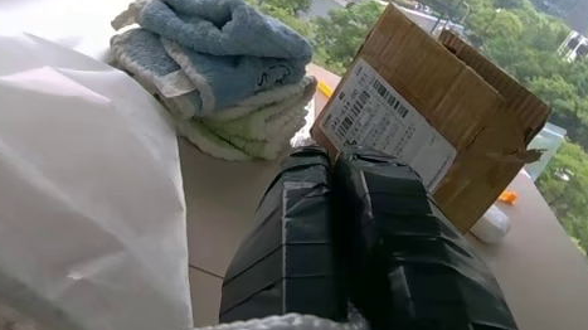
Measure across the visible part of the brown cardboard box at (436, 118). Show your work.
Real span ≈ 15.6 cm
Endpoints: (350, 66), (519, 169)
Span in the image = √((519 - 350)² + (169 - 66)²) = 198 px
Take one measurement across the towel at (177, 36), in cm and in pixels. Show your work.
Real span ≈ 12.2 cm
Endpoints: (130, 7), (265, 91)
Span in the image = √((265 - 130)² + (91 - 7)²) = 159 px
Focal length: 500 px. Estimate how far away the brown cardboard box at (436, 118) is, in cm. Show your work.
Depth = focal length · real span / span in the image = 500 · 15.6 / 198 = 39.4 cm
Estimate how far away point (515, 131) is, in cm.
35.4
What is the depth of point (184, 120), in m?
0.344
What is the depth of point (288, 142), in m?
0.401
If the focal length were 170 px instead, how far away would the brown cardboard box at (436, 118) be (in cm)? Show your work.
Depth = focal length · real span / span in the image = 170 · 15.6 / 198 = 13.4 cm
